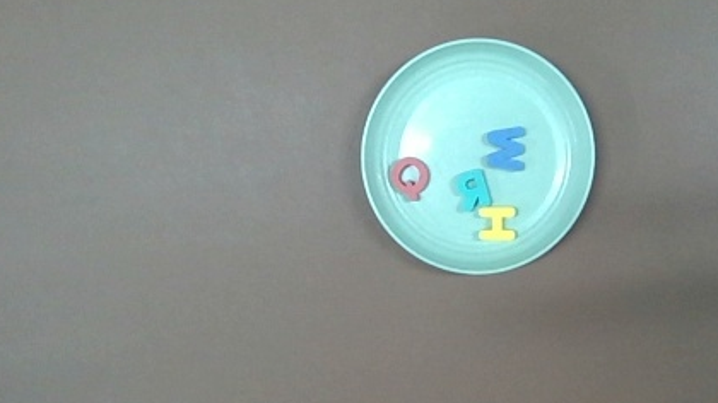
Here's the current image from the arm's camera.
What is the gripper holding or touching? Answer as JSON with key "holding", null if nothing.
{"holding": null}
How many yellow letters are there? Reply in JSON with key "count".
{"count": 1}
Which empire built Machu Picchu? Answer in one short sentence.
The Inca Empire built Machu Picchu.
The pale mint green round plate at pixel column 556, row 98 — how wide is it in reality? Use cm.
20.0 centimeters
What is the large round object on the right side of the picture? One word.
Plate
